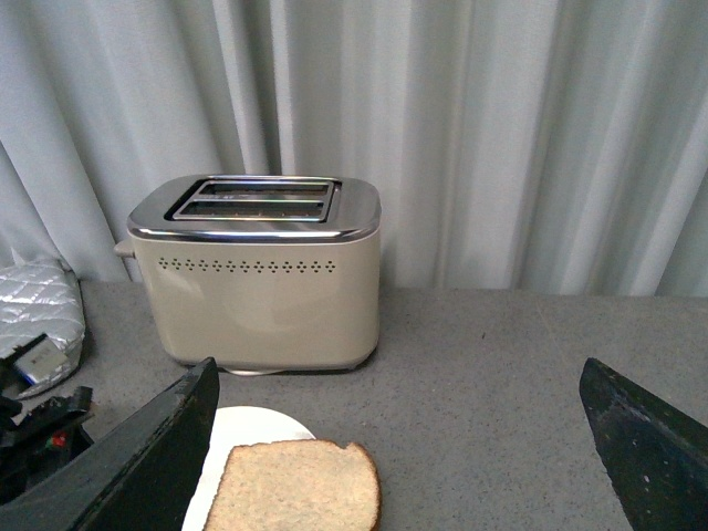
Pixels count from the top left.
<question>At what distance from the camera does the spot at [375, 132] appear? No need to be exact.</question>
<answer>about 58 cm</answer>
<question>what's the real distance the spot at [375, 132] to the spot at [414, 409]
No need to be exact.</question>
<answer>about 35 cm</answer>
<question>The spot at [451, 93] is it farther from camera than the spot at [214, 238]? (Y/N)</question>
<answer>Y</answer>
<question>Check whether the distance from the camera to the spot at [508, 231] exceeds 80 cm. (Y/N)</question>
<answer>N</answer>
